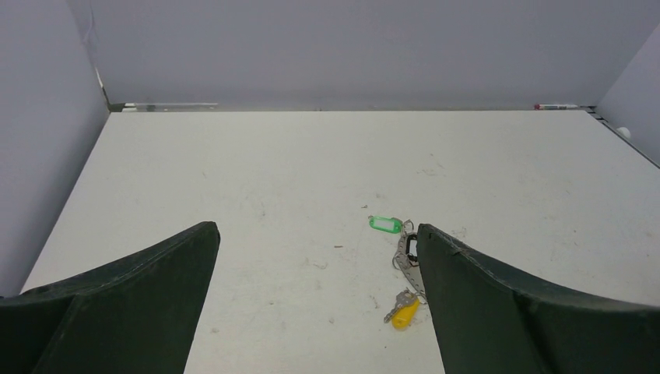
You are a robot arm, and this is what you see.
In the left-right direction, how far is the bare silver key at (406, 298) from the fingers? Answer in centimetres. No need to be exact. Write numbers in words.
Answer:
right by ten centimetres
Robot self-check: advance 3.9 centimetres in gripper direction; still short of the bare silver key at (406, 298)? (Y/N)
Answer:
Y
